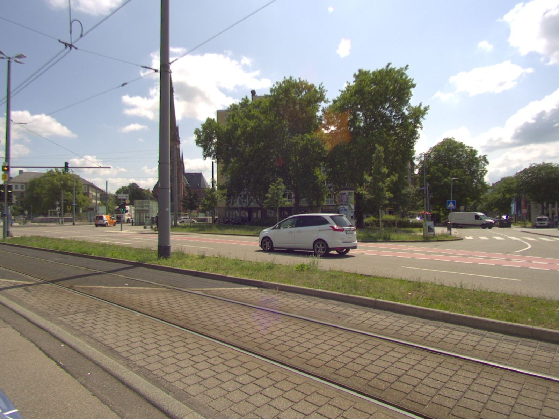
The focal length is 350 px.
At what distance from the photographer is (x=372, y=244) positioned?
13.3 metres

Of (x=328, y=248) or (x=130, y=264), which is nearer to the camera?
(x=130, y=264)

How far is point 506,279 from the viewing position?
9014mm

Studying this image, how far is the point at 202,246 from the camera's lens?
19504 mm

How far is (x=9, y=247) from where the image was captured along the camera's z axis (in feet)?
58.5

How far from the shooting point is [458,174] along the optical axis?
66.5m

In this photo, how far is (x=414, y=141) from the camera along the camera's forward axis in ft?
133

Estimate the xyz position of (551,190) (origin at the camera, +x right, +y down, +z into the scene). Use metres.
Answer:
(45.16, -3.07, 60.91)

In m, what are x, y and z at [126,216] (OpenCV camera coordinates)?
(-33.35, 1.45, 74.00)

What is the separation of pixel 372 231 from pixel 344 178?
111 ft

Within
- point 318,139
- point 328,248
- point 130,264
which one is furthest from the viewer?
point 318,139

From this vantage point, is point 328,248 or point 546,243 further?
point 546,243

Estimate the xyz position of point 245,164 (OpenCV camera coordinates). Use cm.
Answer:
(-458, -579, 4557)

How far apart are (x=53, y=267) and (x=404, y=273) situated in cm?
1080

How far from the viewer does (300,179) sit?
40.8m

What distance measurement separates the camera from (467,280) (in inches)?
347

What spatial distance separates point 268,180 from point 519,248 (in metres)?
34.8

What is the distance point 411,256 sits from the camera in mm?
14609

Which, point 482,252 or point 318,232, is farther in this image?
point 482,252

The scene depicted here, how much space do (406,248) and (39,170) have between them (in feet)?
92.3

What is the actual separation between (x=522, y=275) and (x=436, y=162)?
66.6m

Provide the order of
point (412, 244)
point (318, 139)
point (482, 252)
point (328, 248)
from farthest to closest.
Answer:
point (318, 139), point (412, 244), point (482, 252), point (328, 248)

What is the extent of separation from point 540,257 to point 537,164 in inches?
2423
